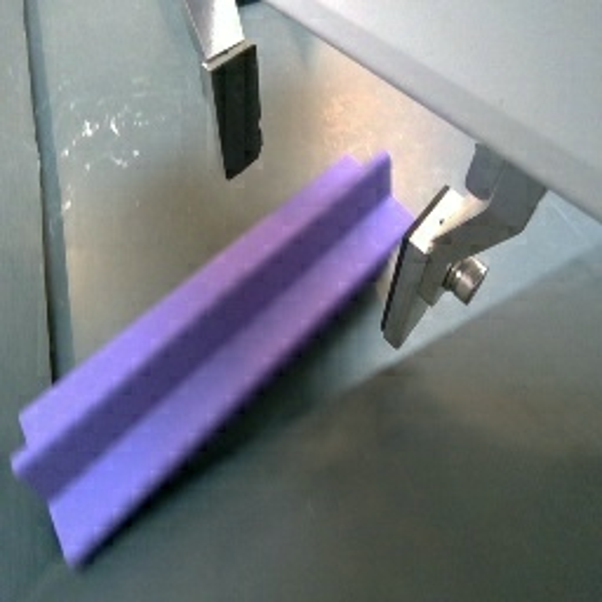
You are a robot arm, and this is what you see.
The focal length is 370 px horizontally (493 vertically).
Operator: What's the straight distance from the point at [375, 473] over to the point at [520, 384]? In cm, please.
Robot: In the real scene, the point at [375, 473] and the point at [520, 384] are separated by 4.6 cm, point to point.
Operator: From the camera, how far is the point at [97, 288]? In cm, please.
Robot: From the viewpoint of this photo, the point at [97, 288] is 17.3 cm away.
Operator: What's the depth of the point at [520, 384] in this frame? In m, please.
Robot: The point at [520, 384] is at a depth of 0.102 m.
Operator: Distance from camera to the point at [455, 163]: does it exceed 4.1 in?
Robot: Yep
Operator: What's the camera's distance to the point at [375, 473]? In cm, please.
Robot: The camera is separated from the point at [375, 473] by 9.4 cm.
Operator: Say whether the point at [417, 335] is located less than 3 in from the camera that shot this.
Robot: Nope
